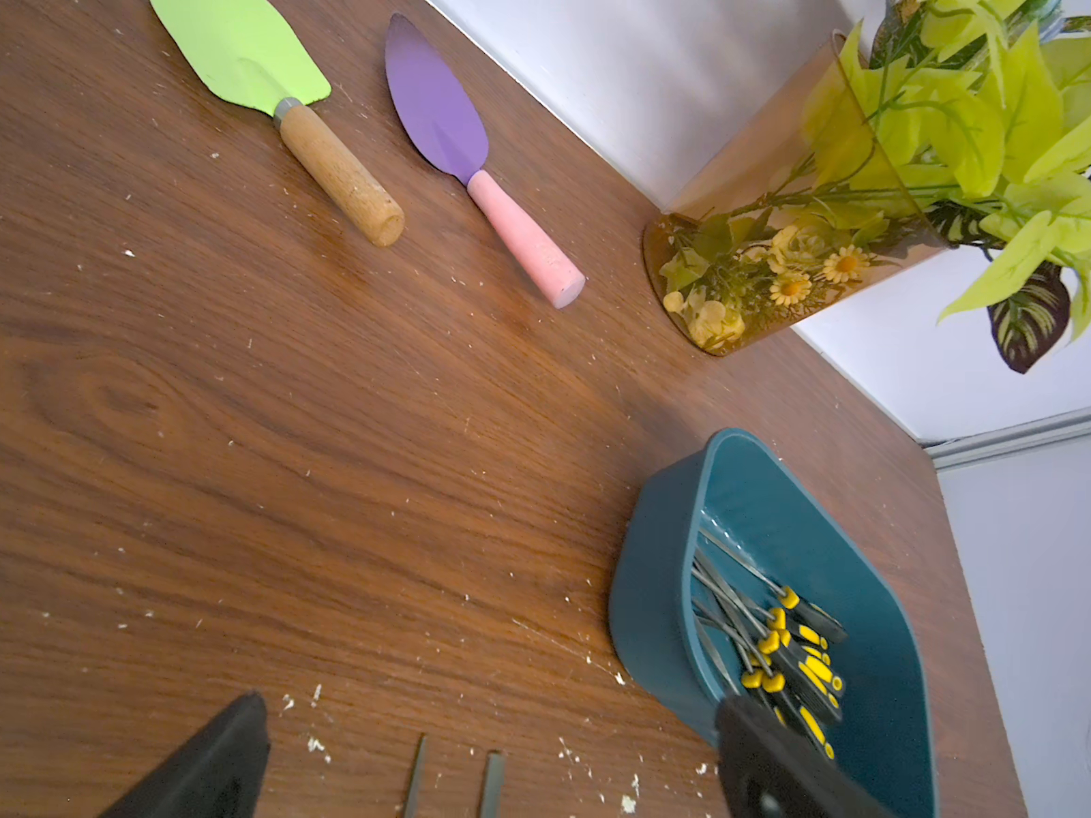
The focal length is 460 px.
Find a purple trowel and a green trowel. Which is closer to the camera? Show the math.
Purple trowel: at (432, 103), depth ≈ 31.8 cm
Green trowel: at (236, 41), depth ≈ 25.2 cm
Compare the depths: 25.2 < 31.8
Answer: green trowel
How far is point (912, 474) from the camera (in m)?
0.645
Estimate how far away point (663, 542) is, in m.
0.247
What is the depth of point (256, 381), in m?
0.210
